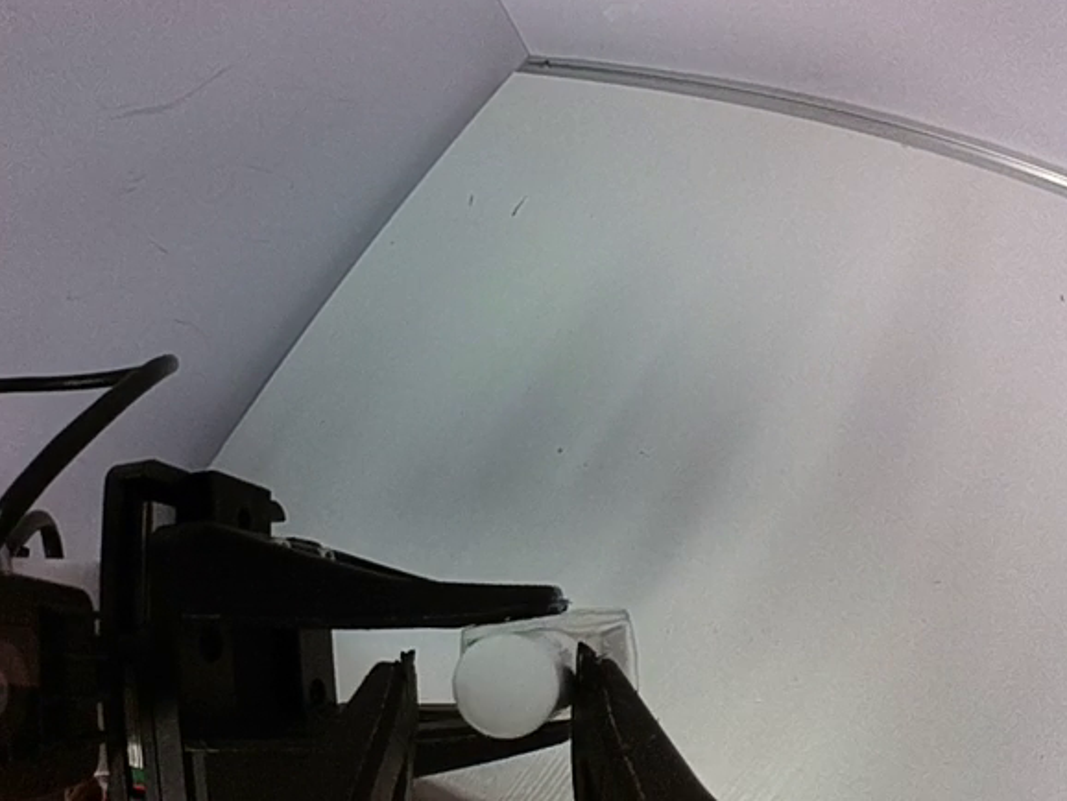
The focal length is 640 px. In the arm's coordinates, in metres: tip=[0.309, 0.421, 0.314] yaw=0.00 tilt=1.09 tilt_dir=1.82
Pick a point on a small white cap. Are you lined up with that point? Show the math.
Small white cap: at (512, 676)
Where the gripper would land if it went straight down: (517, 678)
Offset right in the image ≈ -0.001 m
Offset up in the image ≈ 0.001 m
Image right, in the arm's axes = (cos(yaw), sin(yaw)) = (cos(0.00), sin(0.00)) = (1.000, 0.000)
Image up, in the arm's axes = (-sin(yaw), cos(yaw)) = (0.000, 1.000)
Move = offset right · image right + offset up · image up = -0.001 · (1.000, 0.000) + 0.001 · (0.000, 1.000) = (-0.001, 0.001) m
Goal = tip + move = (0.309, 0.421) + (-0.001, 0.001) = (0.308, 0.422) m
Length of the move = √((-0.001)² + 0.001²) = 0.001 m
Lined up (within 0.02 m)? 0.001 < 0.02, so yes
